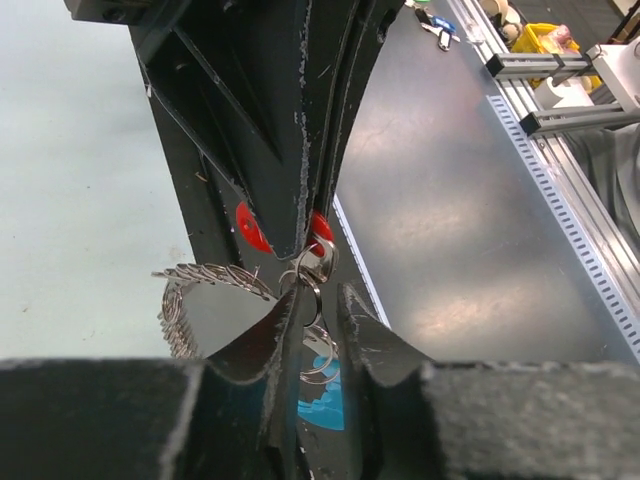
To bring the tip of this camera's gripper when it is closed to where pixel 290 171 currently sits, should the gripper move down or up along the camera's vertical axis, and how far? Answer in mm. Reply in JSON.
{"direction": "up", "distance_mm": 40}

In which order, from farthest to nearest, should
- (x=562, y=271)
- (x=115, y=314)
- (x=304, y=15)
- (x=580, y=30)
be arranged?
(x=580, y=30) > (x=562, y=271) > (x=115, y=314) > (x=304, y=15)

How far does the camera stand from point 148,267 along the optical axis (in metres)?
0.351

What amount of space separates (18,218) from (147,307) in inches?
5.27

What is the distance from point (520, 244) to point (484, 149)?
151 mm

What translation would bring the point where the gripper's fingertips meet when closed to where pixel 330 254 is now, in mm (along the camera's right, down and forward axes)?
(4, -14, -12)

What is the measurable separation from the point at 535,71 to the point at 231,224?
61.3 centimetres

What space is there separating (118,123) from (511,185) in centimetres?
50.7

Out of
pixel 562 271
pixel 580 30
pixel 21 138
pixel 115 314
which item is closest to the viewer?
pixel 115 314

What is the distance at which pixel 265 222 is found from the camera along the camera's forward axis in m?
0.140

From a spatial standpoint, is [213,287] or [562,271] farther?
[562,271]

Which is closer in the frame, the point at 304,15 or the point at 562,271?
the point at 304,15

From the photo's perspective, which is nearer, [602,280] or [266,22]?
[266,22]

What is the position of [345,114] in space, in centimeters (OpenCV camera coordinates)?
(0.7, -3.9, 11.7)

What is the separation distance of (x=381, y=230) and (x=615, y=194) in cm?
58.0

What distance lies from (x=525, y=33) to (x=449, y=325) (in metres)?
2.233

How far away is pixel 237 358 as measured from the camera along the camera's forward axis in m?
0.078

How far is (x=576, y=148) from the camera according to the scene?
0.801 metres

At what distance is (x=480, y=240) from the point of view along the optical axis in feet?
1.618

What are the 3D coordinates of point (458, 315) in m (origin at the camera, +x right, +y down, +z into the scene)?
(0.151, 0.081, 0.435)

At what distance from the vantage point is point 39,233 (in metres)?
0.333

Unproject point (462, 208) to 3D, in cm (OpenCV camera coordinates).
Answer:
(18.0, -4.5, 50.5)

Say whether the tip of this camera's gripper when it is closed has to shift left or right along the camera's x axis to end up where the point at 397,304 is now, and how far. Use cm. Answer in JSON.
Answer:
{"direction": "right", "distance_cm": 8.0}

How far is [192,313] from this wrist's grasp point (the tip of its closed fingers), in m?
0.073

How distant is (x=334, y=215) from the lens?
0.433 metres

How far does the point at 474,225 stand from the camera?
1.640ft

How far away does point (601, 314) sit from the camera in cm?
51.3
